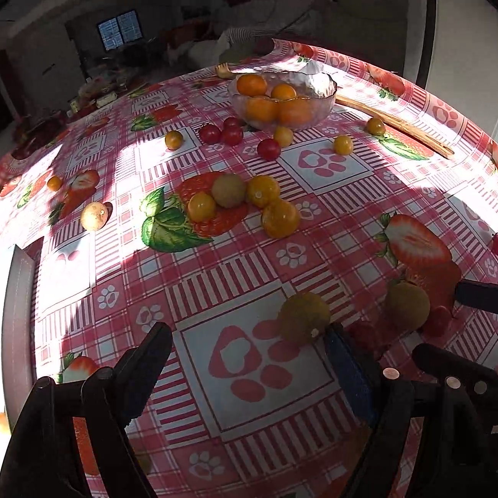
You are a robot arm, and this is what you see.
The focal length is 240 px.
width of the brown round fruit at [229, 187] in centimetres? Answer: 2.4 centimetres
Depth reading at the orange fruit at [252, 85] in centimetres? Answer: 21.4 centimetres
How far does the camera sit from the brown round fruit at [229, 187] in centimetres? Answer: 15.7 centimetres
